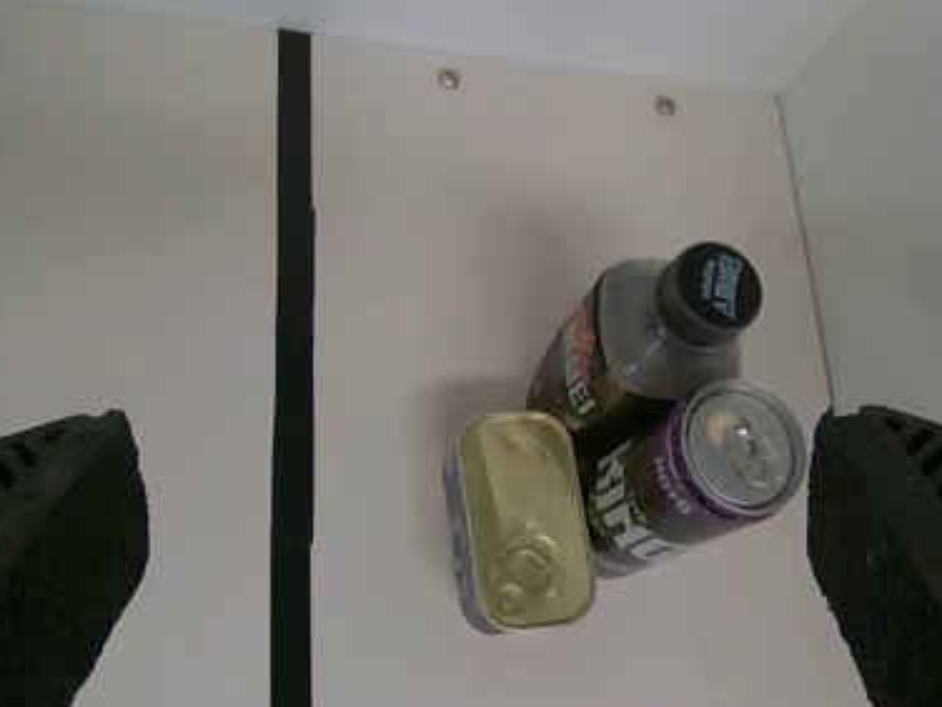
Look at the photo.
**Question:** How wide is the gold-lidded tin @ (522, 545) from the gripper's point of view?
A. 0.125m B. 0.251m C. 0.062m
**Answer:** C

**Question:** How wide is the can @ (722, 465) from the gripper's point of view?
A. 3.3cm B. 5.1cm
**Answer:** B

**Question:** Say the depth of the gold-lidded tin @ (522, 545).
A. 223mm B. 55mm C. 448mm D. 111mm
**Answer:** C

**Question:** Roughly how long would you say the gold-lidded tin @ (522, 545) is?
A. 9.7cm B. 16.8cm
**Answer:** A

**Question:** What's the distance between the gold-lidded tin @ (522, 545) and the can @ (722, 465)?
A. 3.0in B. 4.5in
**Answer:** B

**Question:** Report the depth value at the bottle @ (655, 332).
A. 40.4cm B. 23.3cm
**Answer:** A

